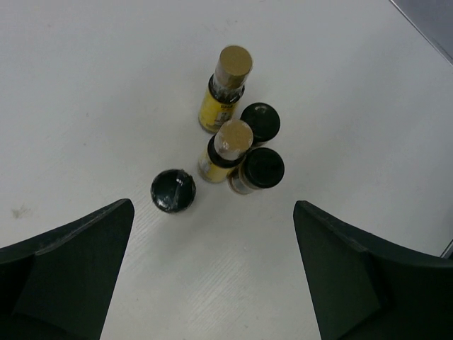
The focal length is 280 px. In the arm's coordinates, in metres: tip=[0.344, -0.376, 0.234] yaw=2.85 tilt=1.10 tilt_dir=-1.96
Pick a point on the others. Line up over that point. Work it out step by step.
Others: pixel (225, 152)
Where the gripper would land: (188, 221)
Gap right in the picture ≈ 0.019 m
Gap up in the picture ≈ 0.049 m
Picture right, in the arm's axes = (cos(yaw), sin(yaw)) = (cos(2.85), sin(2.85)) = (-0.958, 0.287)
Picture up, in the arm's axes = (-sin(yaw), cos(yaw)) = (-0.287, -0.958)
Move = gap right × picture right + gap up × picture up = 0.019 × (-0.958, 0.287) + 0.049 × (-0.287, -0.958) = (-0.032, -0.041) m
Goal = tip + move = (0.344, -0.376) + (-0.032, -0.041) = (0.312, -0.417) m
Length of the move = √((-0.032)² + (-0.041)²) = 0.052 m
Lined up before moving (within 0.02 m)? 0.052 ≥ 0.02, so no
